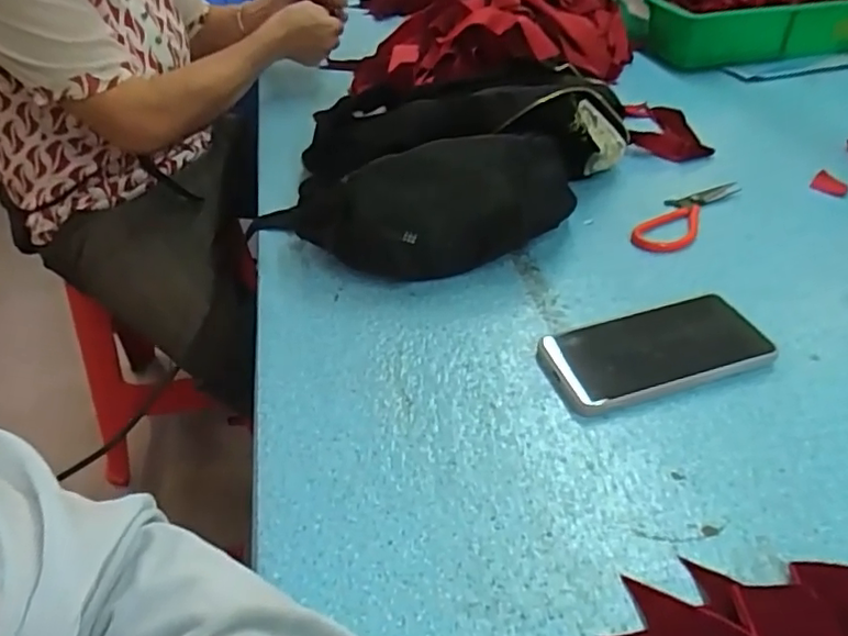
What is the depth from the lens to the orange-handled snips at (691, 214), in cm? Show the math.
Edge pixels: (645, 251), (728, 183)
Physical span across the line of sight ≈ 11.0 cm
Span in the image = sqrt((728 - 645)^2 + (251 - 183)^2) = 107 px
Focal length ≈ 640 px
Depth = focal length * physical span / span in the image = 640 * 11.0 / 107 = 65.8 cm
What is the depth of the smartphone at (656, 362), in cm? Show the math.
Edge pixels: (552, 383), (758, 328)
Physical span across the line of sight ≈ 16.4 cm
Span in the image = sqrt((758 - 552)^2 + (383 - 328)^2) = 213 px
Depth = focal length * physical span / span in the image = 640 * 16.4 / 213 = 49.3 cm
